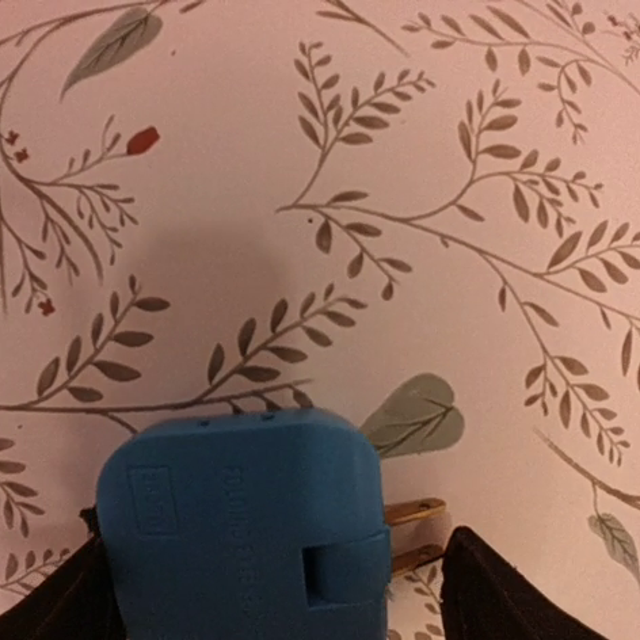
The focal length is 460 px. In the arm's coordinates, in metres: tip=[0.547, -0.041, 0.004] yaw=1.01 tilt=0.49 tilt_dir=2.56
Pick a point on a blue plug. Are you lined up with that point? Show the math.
Blue plug: at (240, 529)
Spot straight below the gripper: (284, 558)
Error right in the image ≈ -0.009 m
Error up in the image ≈ 0.014 m
Image right, in the arm's axes = (cos(yaw), sin(yaw)) = (cos(1.01), sin(1.01)) = (0.532, 0.847)
Image up, in the arm's axes = (-sin(yaw), cos(yaw)) = (-0.847, 0.532)
Move = error right * image right + error up * image up = -0.009 * (0.532, 0.847) + 0.014 * (-0.847, 0.532) = (-0.017, 0.000) m
Target = tip + move = (0.547, -0.041) + (-0.017, 0.000) = (0.530, -0.041) m
Length of the move = sqrt((-0.017)^2 + 0.000^2) = 0.017 m
Lined up (within 0.02 m)? 0.017 < 0.02, so yes
